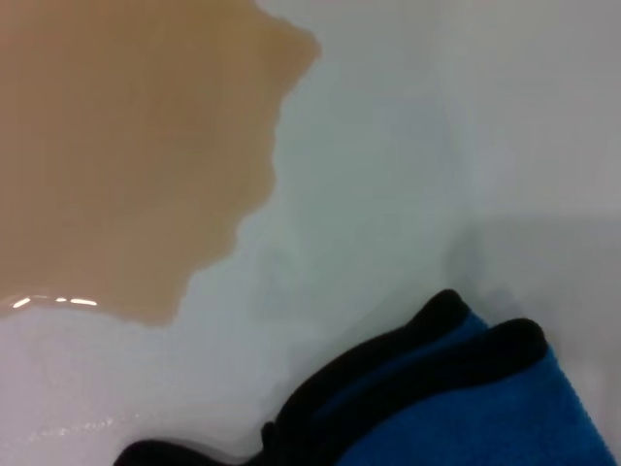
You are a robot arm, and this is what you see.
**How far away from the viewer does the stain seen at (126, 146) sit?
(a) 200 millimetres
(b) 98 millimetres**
(a) 200 millimetres

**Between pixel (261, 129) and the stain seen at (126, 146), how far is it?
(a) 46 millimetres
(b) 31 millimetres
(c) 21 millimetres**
(a) 46 millimetres

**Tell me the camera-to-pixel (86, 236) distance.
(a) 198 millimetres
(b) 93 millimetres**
(a) 198 millimetres

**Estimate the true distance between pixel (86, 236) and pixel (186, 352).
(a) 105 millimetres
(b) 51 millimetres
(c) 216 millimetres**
(b) 51 millimetres

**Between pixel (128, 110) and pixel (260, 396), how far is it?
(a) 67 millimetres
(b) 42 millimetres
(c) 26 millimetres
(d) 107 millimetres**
(d) 107 millimetres

